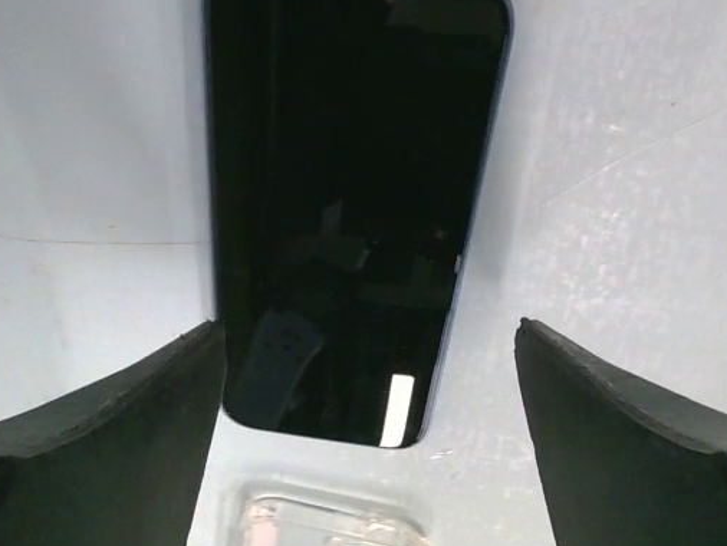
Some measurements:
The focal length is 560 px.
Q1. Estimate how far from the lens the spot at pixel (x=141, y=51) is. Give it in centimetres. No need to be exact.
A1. I'd say 14cm.

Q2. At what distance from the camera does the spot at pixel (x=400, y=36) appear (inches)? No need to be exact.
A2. The depth is 5in.

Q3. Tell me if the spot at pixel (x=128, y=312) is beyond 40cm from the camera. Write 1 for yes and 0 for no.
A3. 0

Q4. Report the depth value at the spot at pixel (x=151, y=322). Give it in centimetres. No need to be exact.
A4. It's roughly 18cm from the lens.

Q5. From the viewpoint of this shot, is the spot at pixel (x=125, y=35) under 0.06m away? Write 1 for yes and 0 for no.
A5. 0

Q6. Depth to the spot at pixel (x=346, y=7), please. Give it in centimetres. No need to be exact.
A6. Close to 12cm.

